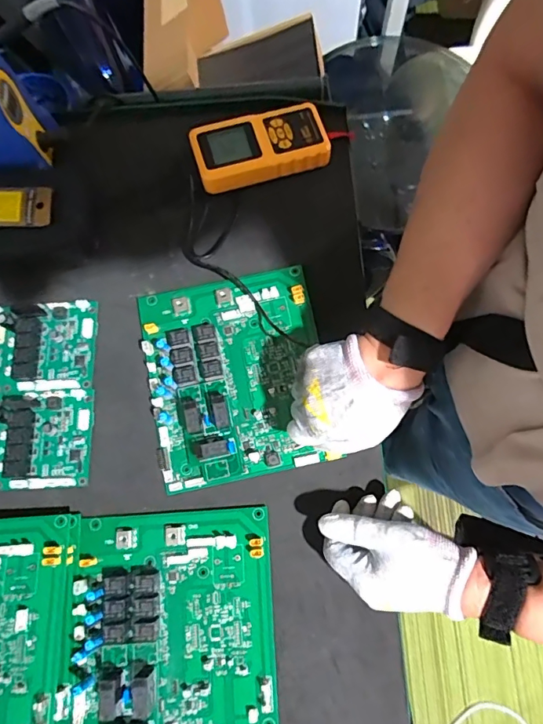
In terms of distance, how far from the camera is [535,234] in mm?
283

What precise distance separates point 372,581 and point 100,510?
254 mm

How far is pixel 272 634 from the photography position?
1.241 ft

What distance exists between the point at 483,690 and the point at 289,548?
1.103 m

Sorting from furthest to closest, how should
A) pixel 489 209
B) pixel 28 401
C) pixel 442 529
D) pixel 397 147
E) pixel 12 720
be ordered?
pixel 442 529 → pixel 397 147 → pixel 28 401 → pixel 12 720 → pixel 489 209

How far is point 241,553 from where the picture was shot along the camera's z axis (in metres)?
0.399

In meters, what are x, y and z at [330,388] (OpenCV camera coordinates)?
(0.046, 0.021, 0.348)

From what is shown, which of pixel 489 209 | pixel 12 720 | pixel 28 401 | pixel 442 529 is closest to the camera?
pixel 489 209

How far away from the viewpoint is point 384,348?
1.121ft

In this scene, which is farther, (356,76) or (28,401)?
(356,76)

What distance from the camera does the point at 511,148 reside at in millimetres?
299

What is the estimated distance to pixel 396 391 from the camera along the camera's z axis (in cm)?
33.9

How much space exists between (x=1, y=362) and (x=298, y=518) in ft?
1.102

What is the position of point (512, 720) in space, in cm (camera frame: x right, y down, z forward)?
(59.2, 88.1, 103.4)

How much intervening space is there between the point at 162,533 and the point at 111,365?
17.4 cm

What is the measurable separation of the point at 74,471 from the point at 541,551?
41.8 centimetres

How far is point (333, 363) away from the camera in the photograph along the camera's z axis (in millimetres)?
355

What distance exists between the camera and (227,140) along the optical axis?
497 millimetres

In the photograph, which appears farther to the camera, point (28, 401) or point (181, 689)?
point (28, 401)

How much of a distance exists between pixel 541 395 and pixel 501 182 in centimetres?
14.9

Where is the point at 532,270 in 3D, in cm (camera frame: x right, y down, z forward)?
(17.1, -6.0, 29.3)

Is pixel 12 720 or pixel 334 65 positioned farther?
pixel 334 65

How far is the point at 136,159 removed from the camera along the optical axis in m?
0.516
